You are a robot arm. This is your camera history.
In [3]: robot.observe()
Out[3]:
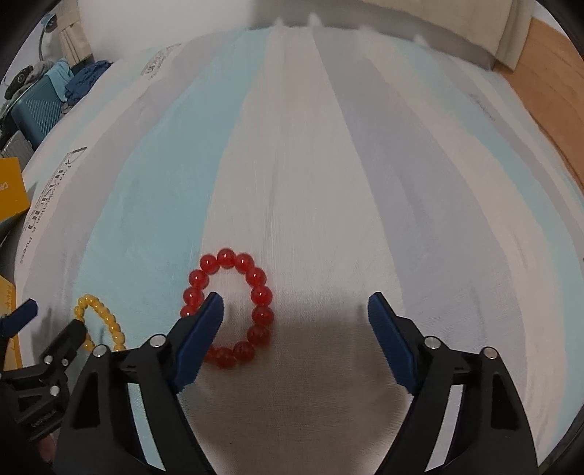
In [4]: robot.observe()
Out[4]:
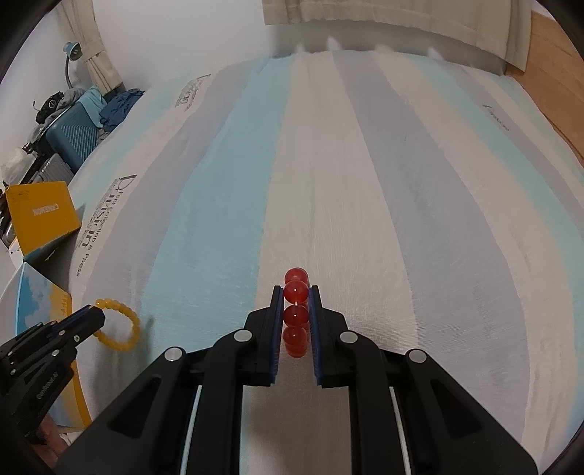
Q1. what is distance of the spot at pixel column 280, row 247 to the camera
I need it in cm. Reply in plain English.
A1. The spot at pixel column 280, row 247 sits about 24.3 centimeters away.

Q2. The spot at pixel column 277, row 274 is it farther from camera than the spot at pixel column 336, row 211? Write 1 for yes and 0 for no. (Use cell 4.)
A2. 0

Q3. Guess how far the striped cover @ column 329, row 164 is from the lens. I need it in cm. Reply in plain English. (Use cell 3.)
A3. About 21.9 centimeters from the camera.

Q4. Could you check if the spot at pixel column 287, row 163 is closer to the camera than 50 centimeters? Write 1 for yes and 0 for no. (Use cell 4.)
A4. 1

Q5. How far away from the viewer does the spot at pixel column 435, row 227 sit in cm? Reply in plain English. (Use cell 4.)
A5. 23.2 centimeters or so.

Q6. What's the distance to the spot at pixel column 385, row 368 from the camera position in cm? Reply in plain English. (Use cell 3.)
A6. Somewhere near 12.3 centimeters.

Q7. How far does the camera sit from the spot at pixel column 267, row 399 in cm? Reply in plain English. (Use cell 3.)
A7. It's roughly 11.2 centimeters from the lens.

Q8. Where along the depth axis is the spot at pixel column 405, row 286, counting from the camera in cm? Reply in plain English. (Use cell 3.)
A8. It's about 15.3 centimeters away.

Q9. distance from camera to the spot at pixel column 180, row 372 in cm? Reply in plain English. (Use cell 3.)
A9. 6.0 centimeters.

